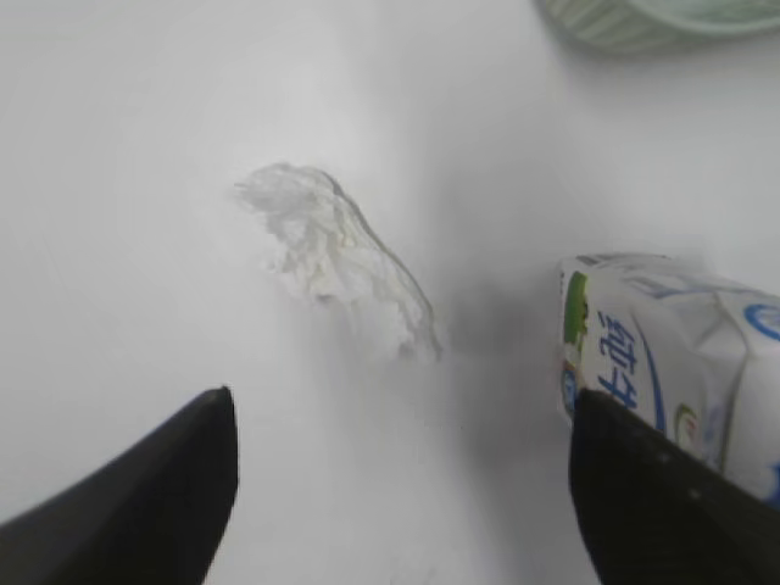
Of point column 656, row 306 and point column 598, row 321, point column 656, row 306 is higher.
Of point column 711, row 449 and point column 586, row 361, point column 586, row 361 is lower.
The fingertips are 4.7 in off the table.
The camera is 9.1 in above the table.
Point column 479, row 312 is 0.0 in above the table.
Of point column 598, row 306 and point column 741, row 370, point column 598, row 306 is lower.
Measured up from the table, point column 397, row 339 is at 1.2 in.
